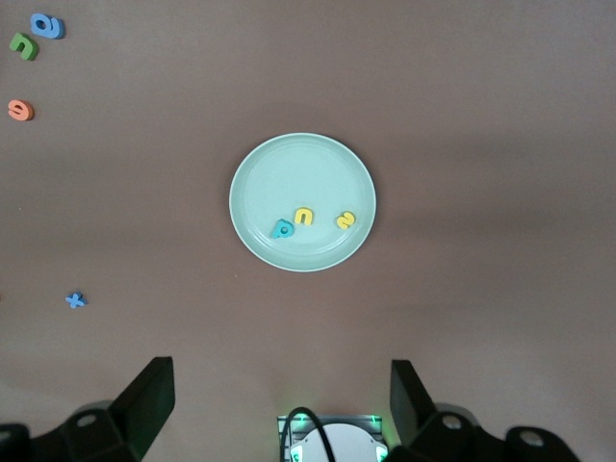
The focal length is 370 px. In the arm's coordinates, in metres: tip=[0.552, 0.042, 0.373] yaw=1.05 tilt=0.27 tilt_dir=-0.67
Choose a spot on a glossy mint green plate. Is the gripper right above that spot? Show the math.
Glossy mint green plate: pixel (295, 170)
Spot straight below the gripper: (310, 174)
Gap right in the image ~ -0.018 m
Gap up in the image ~ 0.006 m
Image right, in the arm's axes = (cos(yaw), sin(yaw)) = (cos(1.05), sin(1.05)) = (0.498, 0.867)
Image up, in the arm's axes = (-sin(yaw), cos(yaw)) = (-0.867, 0.498)
Move = gap right * image right + gap up * image up = -0.018 * (0.498, 0.867) + 0.006 * (-0.867, 0.498) = (-0.014, -0.013) m
Goal = tip + move = (0.552, 0.042) + (-0.014, -0.013) = (0.538, 0.029) m
Length of the move = sqrt((-0.014)**2 + (-0.013)**2) = 0.019 m
Lined up (within 0.02 m)? 0.019 < 0.02, so yes
